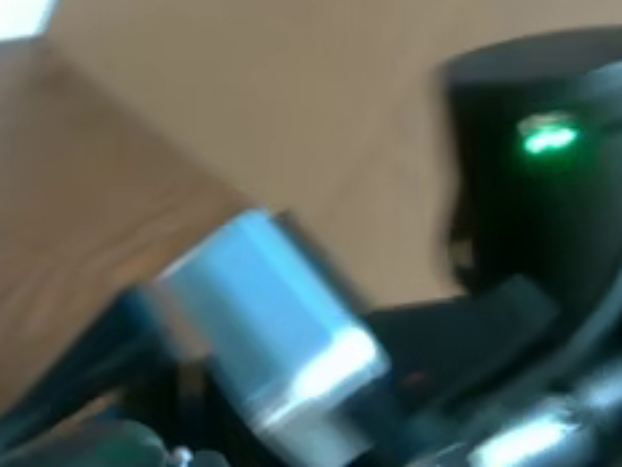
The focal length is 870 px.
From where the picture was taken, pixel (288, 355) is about 15.9 cm away.
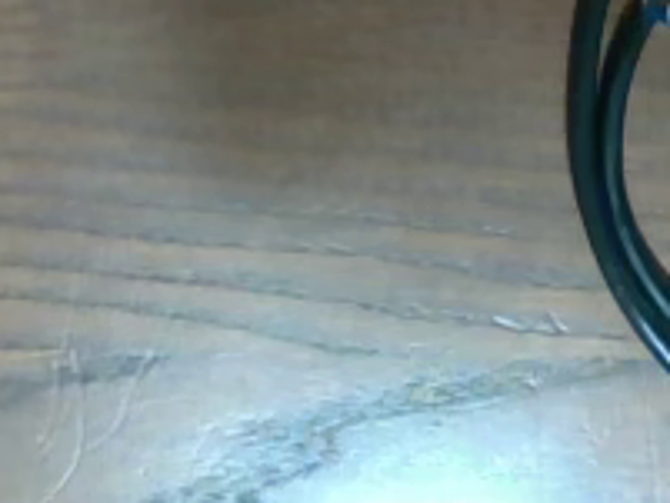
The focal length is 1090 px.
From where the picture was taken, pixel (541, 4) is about 22.0 cm away.
